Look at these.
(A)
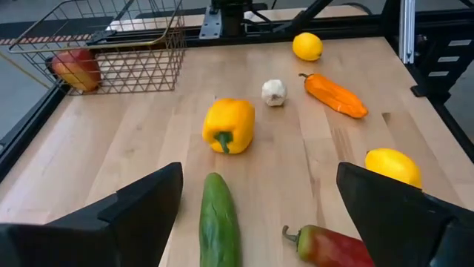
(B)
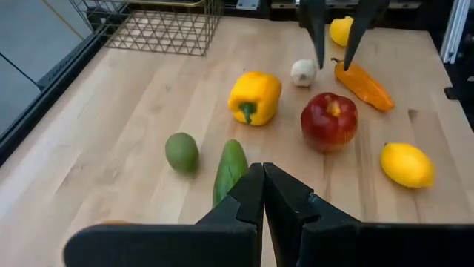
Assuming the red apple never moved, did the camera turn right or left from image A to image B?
left
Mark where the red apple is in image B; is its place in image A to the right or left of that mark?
left
